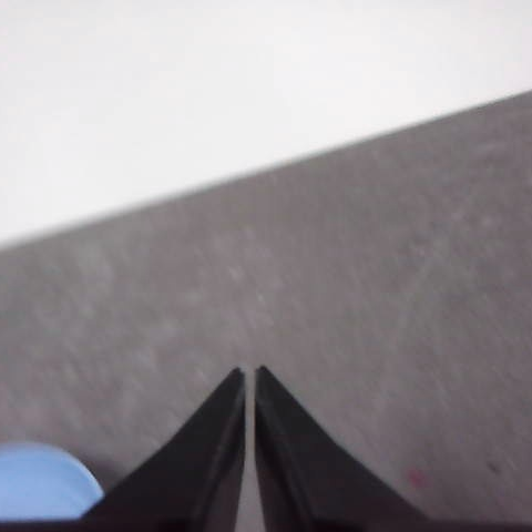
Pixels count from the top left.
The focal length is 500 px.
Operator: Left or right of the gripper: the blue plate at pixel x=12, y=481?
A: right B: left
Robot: B
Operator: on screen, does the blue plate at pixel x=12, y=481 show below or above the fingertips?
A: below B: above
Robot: A
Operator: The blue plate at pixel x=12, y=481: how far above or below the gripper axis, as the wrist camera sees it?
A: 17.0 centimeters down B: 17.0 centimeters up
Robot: A
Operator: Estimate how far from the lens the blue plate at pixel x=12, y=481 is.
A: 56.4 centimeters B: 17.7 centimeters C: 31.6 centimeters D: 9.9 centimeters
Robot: C
